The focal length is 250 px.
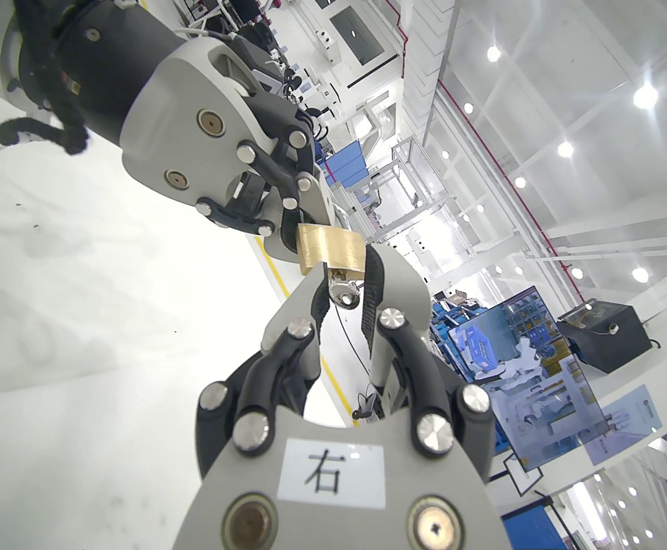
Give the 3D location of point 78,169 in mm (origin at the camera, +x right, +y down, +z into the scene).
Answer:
(-308, -106, 265)

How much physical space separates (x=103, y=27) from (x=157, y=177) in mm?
75

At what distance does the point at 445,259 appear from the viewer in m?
6.505

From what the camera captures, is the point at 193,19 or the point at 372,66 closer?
the point at 193,19

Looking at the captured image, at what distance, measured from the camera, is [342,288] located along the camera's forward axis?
0.140 metres

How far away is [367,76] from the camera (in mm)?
5938

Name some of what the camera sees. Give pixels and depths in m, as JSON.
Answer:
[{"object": "small silver metal key", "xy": [344, 297], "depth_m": 0.137}, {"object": "white desk", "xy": [103, 313], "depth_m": 0.223}, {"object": "rectangular brass padlock", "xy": [330, 251], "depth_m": 0.154}]

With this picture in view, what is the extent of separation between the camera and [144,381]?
0.747 feet

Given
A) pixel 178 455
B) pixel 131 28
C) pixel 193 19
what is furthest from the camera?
pixel 193 19

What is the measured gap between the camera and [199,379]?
0.938ft

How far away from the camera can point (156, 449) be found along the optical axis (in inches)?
8.09

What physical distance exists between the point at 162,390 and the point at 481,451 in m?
0.293

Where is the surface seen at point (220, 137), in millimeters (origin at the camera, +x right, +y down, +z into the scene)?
(-66, -69, 136)

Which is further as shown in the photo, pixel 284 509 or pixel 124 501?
pixel 124 501

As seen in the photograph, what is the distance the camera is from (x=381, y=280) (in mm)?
116

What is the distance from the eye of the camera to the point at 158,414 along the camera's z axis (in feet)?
0.734

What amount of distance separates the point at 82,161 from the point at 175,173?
25.8 centimetres

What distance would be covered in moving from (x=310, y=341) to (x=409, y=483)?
5.3 centimetres
